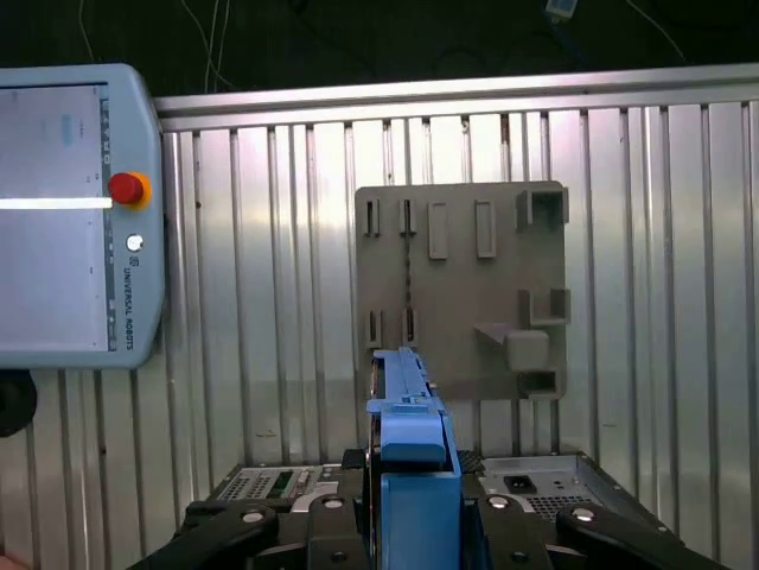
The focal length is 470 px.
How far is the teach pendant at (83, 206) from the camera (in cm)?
45.6
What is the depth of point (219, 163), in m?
0.487
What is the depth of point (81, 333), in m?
0.464
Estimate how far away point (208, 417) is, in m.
0.496
